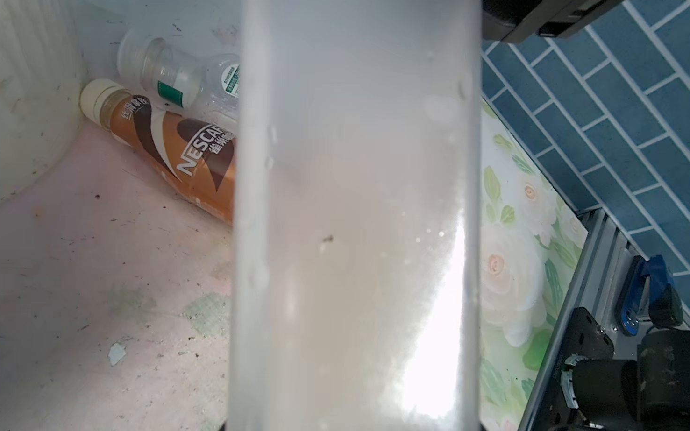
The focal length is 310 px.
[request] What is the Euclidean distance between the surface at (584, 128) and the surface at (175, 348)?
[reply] 0.615 m
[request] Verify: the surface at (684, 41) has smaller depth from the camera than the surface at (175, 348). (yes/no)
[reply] no
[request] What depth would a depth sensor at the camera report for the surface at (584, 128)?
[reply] 0.500 m
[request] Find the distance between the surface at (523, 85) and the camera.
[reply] 0.526 m
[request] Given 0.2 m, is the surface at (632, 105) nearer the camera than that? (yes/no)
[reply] no
